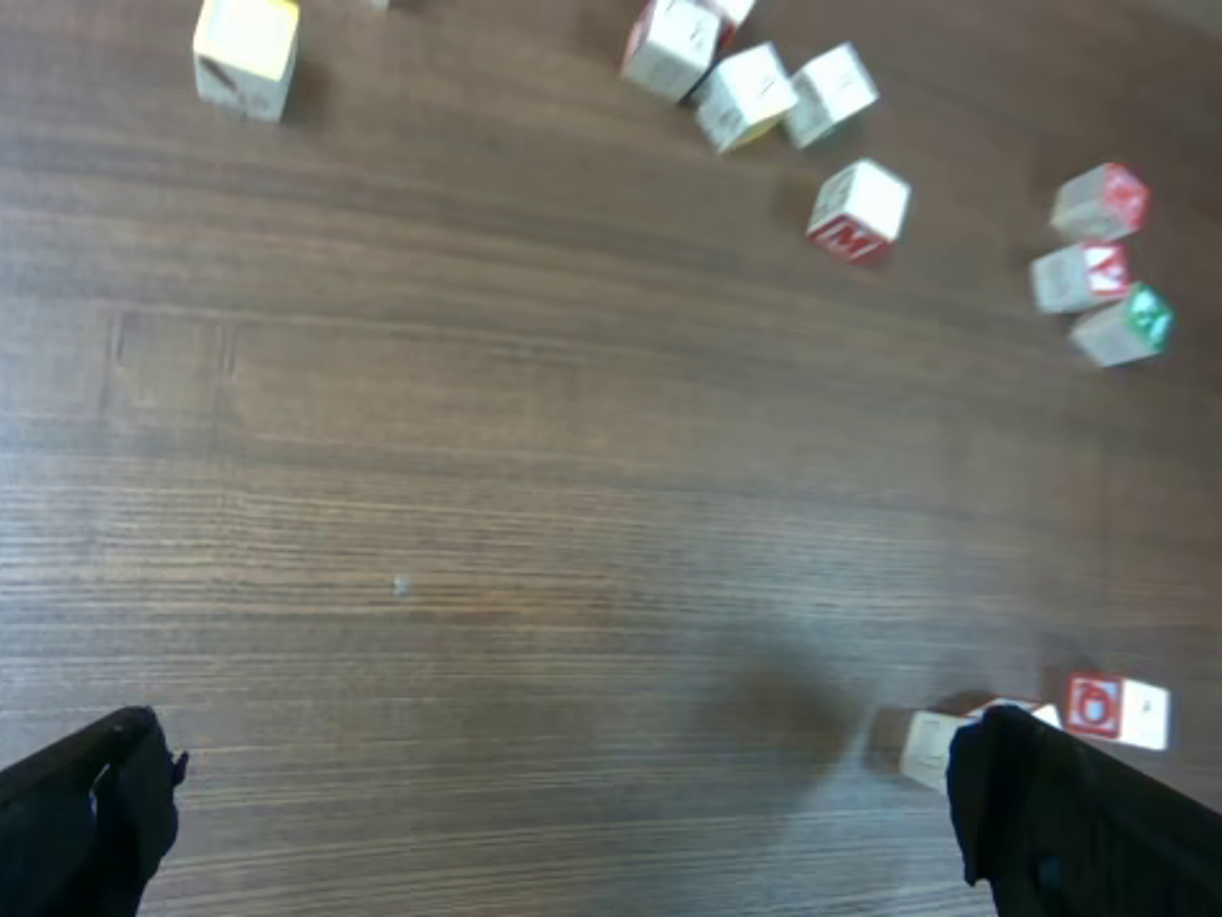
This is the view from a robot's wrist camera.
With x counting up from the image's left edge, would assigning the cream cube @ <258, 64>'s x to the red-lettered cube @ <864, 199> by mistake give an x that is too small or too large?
Too small
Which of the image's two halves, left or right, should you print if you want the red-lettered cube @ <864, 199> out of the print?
Left
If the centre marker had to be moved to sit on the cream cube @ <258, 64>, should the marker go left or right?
Left
